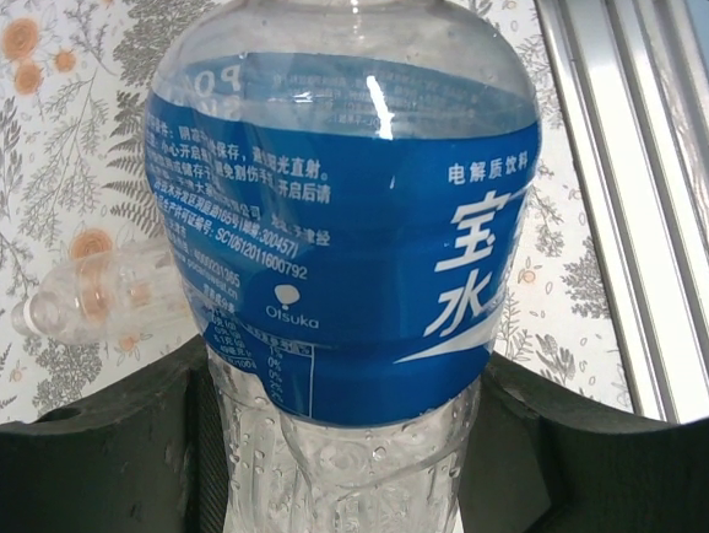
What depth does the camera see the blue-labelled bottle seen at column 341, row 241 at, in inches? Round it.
It's roughly 2in from the lens.
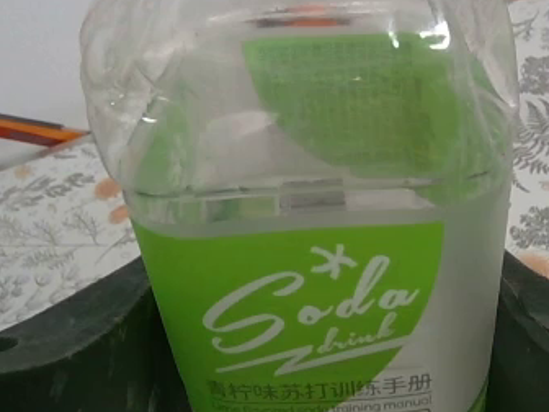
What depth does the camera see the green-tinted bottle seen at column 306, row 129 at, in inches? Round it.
It's roughly 3in from the lens.
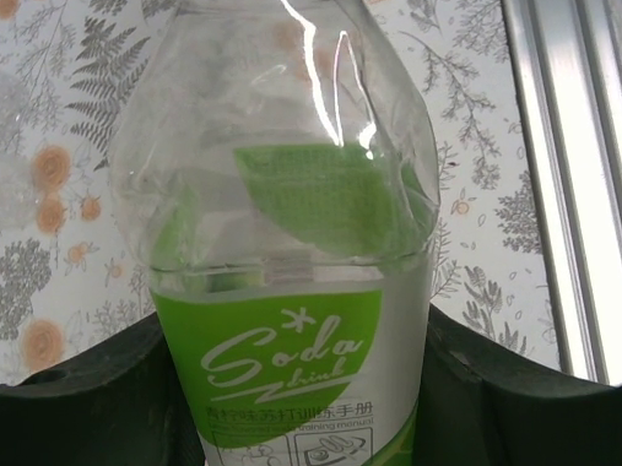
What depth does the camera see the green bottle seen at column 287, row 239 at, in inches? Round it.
It's roughly 3in from the lens.
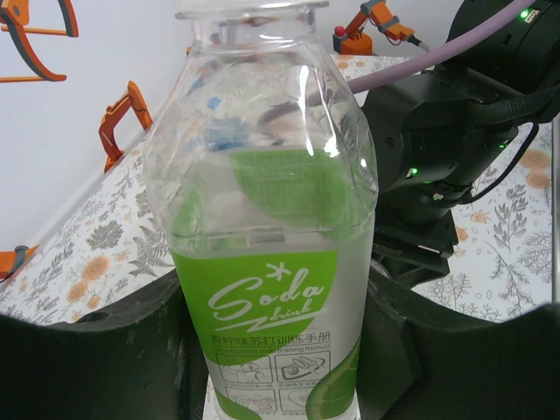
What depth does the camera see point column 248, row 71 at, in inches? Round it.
It's roughly 3in from the lens.
